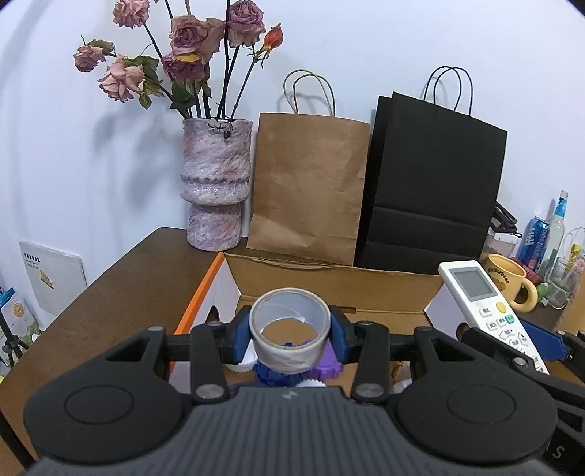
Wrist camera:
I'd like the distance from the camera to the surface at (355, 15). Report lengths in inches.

15.4 in

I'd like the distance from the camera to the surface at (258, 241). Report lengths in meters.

0.522 m

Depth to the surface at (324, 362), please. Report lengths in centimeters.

25.9 cm

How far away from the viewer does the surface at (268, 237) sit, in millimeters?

518 mm

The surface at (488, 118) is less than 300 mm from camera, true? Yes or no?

no

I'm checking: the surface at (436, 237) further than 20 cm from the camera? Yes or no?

yes

